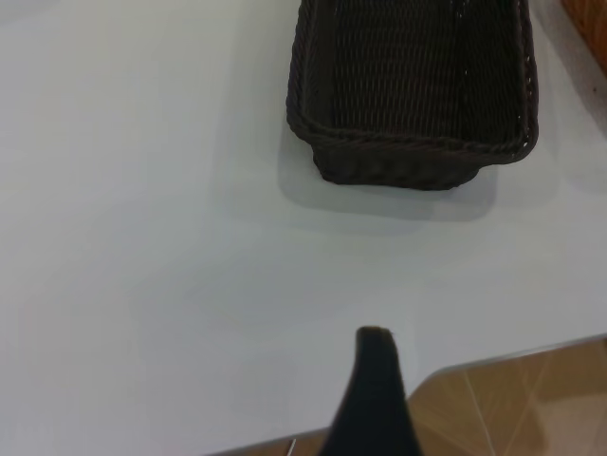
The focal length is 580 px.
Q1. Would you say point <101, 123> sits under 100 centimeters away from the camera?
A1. yes

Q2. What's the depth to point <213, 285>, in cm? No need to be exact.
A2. 50 centimeters

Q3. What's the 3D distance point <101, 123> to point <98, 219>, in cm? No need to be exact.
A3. 11 centimeters

